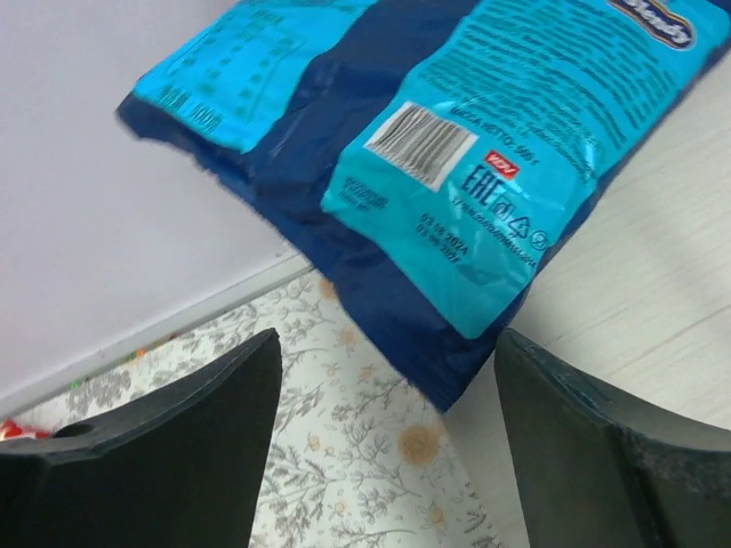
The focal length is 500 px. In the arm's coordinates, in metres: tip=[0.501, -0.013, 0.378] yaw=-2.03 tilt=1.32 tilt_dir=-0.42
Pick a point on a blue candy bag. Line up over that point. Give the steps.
Blue candy bag: at (423, 128)
Going straight down, the gripper lands at: (395, 355)
Gap right in the image ~ 0.015 m
Gap up in the image ~ 0.067 m
Image right, in the arm's axes = (cos(yaw), sin(yaw)) = (cos(-2.03), sin(-2.03)) = (-0.443, -0.896)
Image up, in the arm's axes = (-sin(yaw), cos(yaw)) = (0.896, -0.443)
Move = gap right * image right + gap up * image up = 0.015 * (-0.443, -0.896) + 0.067 * (0.896, -0.443) = (0.053, -0.043) m
Target = tip + move = (0.501, -0.013) + (0.053, -0.043) = (0.554, -0.056) m
Length of the move = sqrt(0.053**2 + (-0.043)**2) = 0.068 m
Lined up to begin with (within 0.02 m)? 0.068 >= 0.02, so no
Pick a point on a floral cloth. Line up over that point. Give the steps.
Floral cloth: at (366, 488)
Going straight down, the gripper lands at: (395, 355)
Gap right in the image ~ -0.087 m
Gap up in the image ~ -0.025 m
Image right, in the arm's axes = (cos(yaw), sin(yaw)) = (cos(-2.03), sin(-2.03)) = (-0.443, -0.896)
Image up, in the arm's axes = (-sin(yaw), cos(yaw)) = (0.896, -0.443)
Move = gap right * image right + gap up * image up = -0.087 * (-0.443, -0.896) + (-0.025) * (0.896, -0.443) = (0.016, 0.089) m
Target = tip + move = (0.501, -0.013) + (0.016, 0.089) = (0.517, 0.076) m
Length of the move = sqrt(0.016**2 + 0.089**2) = 0.090 m
Lined up to begin with (within 0.02 m)? 0.090 >= 0.02, so no
